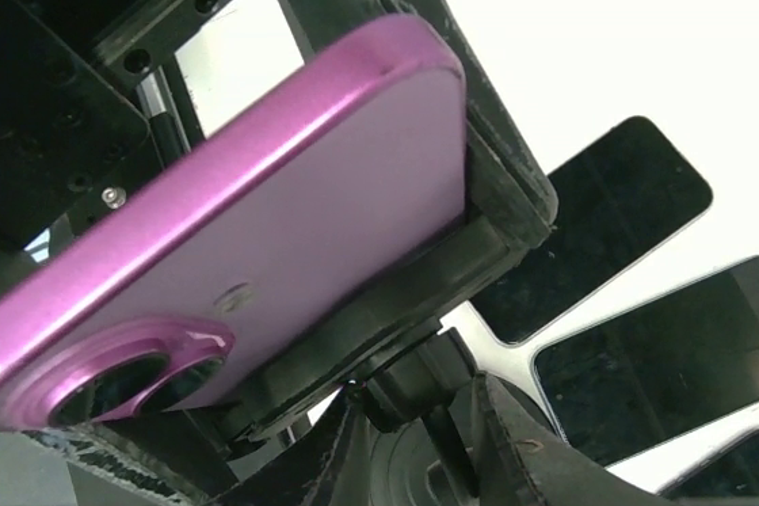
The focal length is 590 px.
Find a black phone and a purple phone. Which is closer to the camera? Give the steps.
Black phone: pixel (710, 349), depth ≈ 31.2 cm
Purple phone: pixel (312, 194), depth ≈ 6.9 cm
Depths: 6.9 < 31.2
Answer: purple phone
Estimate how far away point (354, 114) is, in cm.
6.2
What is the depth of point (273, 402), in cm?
11.5
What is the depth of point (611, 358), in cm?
31.7
